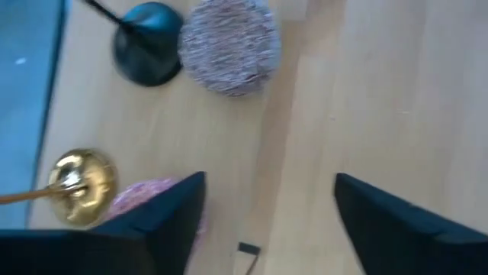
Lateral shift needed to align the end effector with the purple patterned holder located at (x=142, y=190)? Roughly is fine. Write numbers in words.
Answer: Left eight centimetres
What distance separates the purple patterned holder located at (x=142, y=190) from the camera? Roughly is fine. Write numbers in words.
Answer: Sixteen centimetres
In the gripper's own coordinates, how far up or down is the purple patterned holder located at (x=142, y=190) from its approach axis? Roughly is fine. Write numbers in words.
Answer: Down three centimetres
